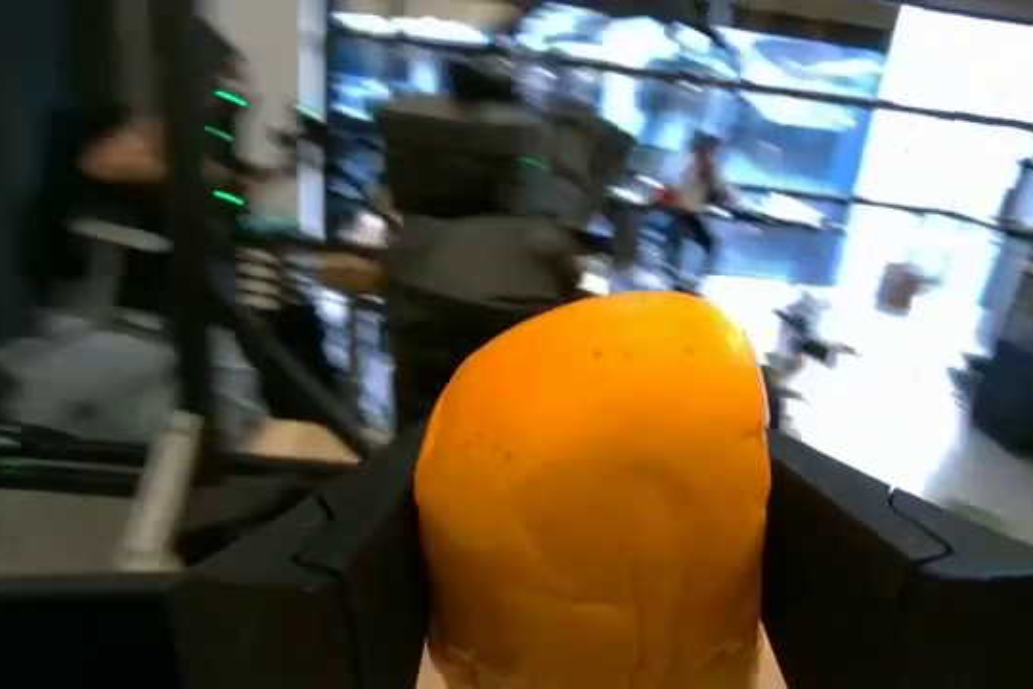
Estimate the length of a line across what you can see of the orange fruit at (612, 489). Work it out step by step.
Actual span ≈ 4.5 cm
Edges: (416, 489), (768, 489)
Apparent span = 768 - 416 = 352 px
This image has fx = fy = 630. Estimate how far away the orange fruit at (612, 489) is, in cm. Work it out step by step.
Depth = focal length · actual span / apparent span = 630 · 4.5 / 352 = 8.1 cm
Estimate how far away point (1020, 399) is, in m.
2.95
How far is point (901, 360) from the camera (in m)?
3.94
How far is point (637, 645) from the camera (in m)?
0.08
